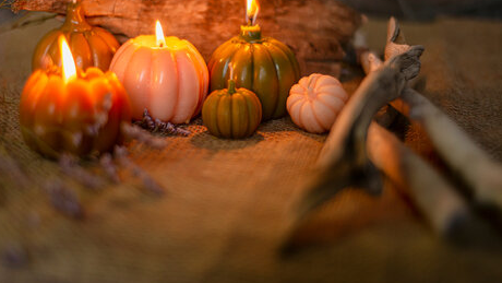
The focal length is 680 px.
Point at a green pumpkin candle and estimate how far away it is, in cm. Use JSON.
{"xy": [257, 63], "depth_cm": 47.2}
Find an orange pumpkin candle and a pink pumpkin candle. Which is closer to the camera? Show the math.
Orange pumpkin candle: at (72, 109), depth ≈ 39.7 cm
Pink pumpkin candle: at (162, 77), depth ≈ 45.8 cm
Comparison: 39.7 < 45.8
Closer: orange pumpkin candle
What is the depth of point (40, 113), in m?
0.400
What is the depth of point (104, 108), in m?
0.403
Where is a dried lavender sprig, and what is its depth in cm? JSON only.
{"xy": [138, 171], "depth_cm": 38.3}
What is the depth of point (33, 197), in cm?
37.0
